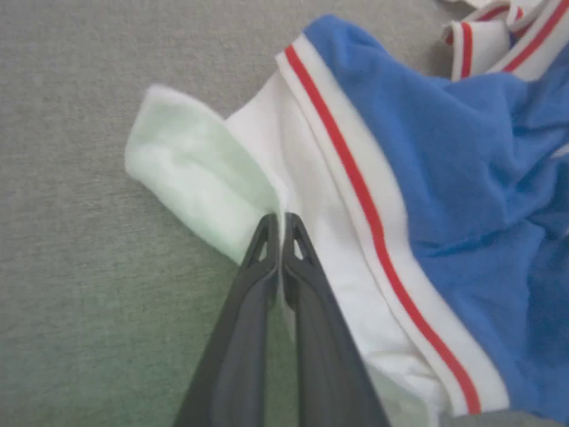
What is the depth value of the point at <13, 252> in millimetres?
107 millimetres

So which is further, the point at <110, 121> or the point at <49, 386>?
the point at <110, 121>

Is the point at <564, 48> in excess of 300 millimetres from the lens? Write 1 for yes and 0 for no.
0

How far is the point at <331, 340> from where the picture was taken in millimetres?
63 millimetres

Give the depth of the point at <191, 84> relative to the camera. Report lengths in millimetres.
142 millimetres

